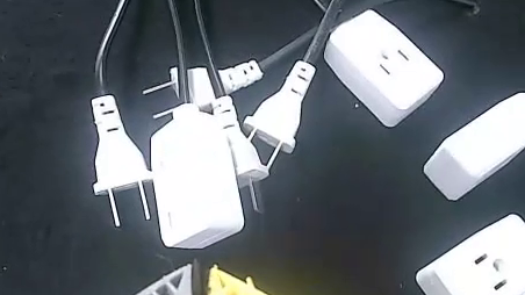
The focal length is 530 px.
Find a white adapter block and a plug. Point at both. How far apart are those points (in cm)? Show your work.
White adapter block: pixel (474, 152), depth: about 21.1 cm
Plug: pixel (484, 275), depth: about 20.3 cm
Gap across the image: about 4.8 cm
Depth gap = 21.1 - 20.3 = 0.8 cm
Straight-line distance = sqrt(gap across the image^2 + depth gap^2) = sqrt(4.8^2 + 0.8^2) = 4.9 cm
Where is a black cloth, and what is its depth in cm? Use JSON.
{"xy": [13, 258], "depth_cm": 20.5}
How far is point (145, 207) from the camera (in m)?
0.210
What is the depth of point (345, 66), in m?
0.236
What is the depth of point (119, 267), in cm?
20.8
